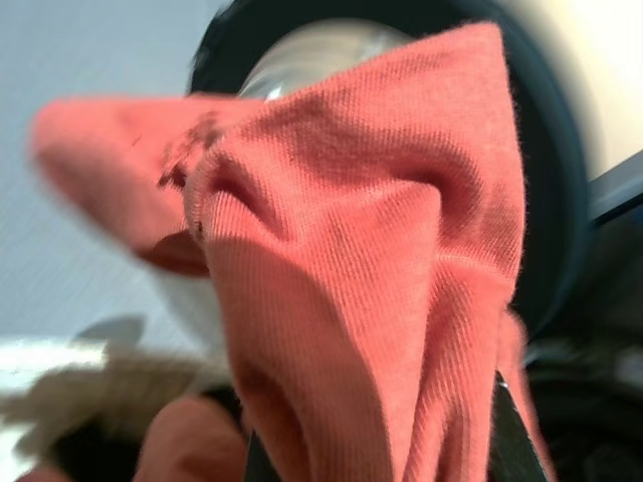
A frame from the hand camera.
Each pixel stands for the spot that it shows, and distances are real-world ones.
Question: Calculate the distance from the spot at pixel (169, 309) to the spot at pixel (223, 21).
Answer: 472 mm.

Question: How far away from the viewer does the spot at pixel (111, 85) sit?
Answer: 823 mm.

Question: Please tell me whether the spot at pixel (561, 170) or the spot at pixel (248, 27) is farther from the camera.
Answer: The spot at pixel (248, 27).

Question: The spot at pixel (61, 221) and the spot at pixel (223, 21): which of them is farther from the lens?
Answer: The spot at pixel (61, 221).

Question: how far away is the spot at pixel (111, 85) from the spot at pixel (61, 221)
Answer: 341 mm.

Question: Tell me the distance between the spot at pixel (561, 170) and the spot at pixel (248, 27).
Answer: 279 mm.

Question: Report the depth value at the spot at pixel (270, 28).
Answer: 336 mm.

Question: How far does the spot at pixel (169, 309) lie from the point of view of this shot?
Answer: 668 mm.

